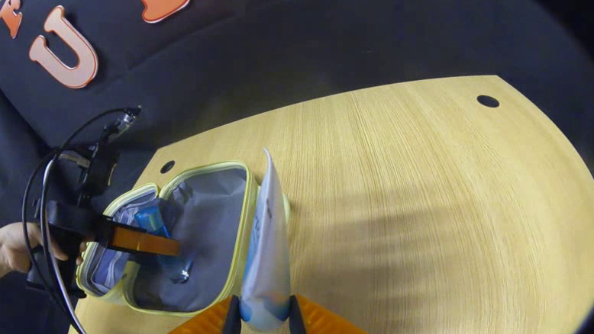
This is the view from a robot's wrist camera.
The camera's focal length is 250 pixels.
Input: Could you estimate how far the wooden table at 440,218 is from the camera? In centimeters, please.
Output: 29.7 cm
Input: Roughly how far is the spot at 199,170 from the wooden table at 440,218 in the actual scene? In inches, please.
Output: 16.5 in
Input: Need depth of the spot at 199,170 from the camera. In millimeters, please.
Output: 441 mm
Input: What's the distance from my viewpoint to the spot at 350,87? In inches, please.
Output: 22.5 in
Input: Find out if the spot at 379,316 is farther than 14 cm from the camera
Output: Yes
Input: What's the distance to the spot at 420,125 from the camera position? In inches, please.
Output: 17.5 in
